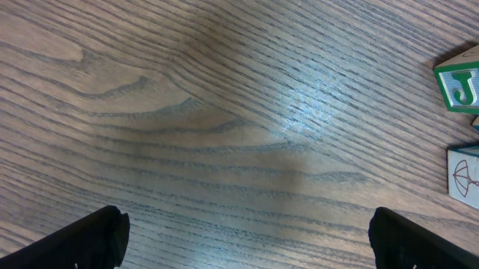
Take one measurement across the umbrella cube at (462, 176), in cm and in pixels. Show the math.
Real size ~ 3.3 cm
Edges: (462, 148), (462, 202)
Apparent size = 202 - 148 = 54 px
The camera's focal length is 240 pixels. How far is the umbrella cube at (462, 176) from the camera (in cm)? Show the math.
Depth = focal length * real size / apparent size = 240 * 3.3 / 54 = 14.7 cm
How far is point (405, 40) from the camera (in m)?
0.140
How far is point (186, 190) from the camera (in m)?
0.153
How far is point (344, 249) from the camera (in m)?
0.160
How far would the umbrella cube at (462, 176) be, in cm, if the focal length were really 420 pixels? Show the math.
Depth = focal length * real size / apparent size = 420 * 3.3 / 54 = 25.7 cm
